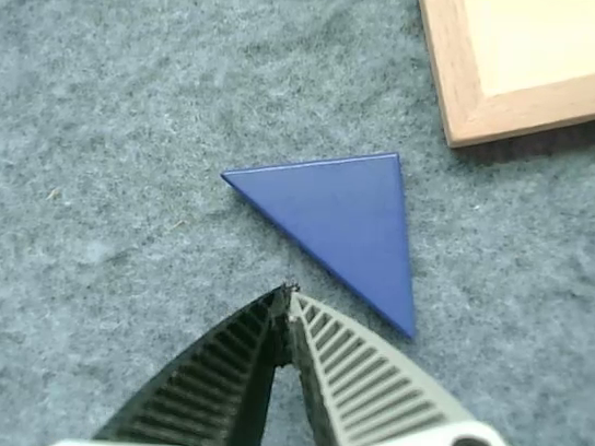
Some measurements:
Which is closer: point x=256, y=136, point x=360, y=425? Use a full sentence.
Out of point x=256, y=136 and point x=360, y=425, closest to the camera is point x=360, y=425.
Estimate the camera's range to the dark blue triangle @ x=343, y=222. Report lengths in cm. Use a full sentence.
The range from the camera to the dark blue triangle @ x=343, y=222 is 12.2 centimetres.
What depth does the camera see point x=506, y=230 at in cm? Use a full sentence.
Relative to the camera, point x=506, y=230 sits at a depth of 12.3 centimetres.
